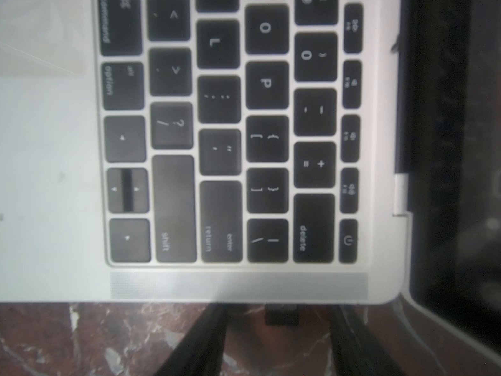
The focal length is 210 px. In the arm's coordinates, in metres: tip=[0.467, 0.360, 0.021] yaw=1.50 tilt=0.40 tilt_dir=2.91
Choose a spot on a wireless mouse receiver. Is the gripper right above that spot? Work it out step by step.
Wireless mouse receiver: pixel (281, 314)
Where the gripper would land: (279, 308)
Error right in the image ≈ 0.000 m
Error up in the image ≈ 0.002 m
Image right, in the arm's axes = (cos(yaw), sin(yaw)) = (cos(1.50), sin(1.50)) = (0.071, 0.997)
Image up, in the arm's axes = (-sin(yaw), cos(yaw)) = (-0.997, 0.071)
Move = error right × image right + error up × image up = 0.000 × (0.071, 0.997) + 0.002 × (-0.997, 0.071) = (-0.002, 0.000) m
Target = tip + move = (0.467, 0.360) + (-0.002, 0.000) = (0.465, 0.360) m
Length of the move = √((-0.002)² + 0.000²) = 0.002 m
Lined up (within 0.02 m)? 0.002 < 0.02, so yes
